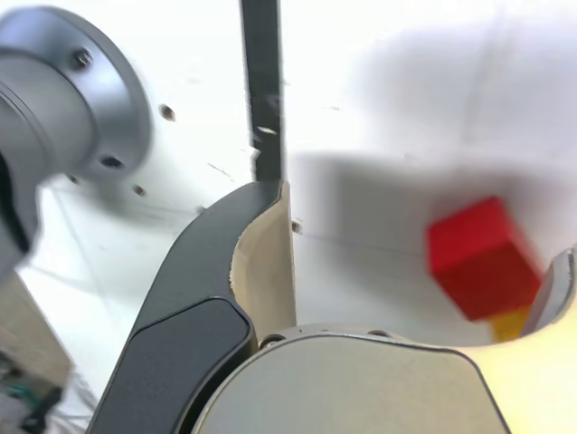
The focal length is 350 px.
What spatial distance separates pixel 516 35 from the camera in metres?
0.14

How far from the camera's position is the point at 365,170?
0.640ft

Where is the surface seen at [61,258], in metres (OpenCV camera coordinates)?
(-0.218, 0.040, 0.334)

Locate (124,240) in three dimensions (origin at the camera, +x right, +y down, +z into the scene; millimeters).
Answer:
(-136, 20, 290)

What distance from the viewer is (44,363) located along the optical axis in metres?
2.56

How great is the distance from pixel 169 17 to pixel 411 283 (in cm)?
20.9

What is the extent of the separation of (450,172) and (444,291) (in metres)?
0.06

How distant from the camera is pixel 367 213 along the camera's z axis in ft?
0.69

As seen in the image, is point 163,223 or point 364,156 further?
point 163,223

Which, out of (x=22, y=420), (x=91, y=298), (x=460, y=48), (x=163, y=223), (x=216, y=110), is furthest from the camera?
(x=22, y=420)

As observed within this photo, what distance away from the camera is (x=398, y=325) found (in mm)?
256

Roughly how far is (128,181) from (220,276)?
0.20 meters

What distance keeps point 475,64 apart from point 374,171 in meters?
0.07

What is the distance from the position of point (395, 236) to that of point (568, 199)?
0.283ft

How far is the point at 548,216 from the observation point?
0.592 feet

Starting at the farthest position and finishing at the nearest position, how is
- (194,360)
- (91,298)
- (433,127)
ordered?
(91,298) → (433,127) → (194,360)

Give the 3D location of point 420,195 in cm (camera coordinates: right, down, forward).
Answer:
(7.2, -1.2, 19.4)

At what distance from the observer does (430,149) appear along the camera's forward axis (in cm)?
17.8

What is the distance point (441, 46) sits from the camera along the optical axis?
152 mm

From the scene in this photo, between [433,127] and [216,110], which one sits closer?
[433,127]

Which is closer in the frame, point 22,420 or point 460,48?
point 460,48

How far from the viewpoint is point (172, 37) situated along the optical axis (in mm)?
184

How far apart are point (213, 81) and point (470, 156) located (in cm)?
13.9
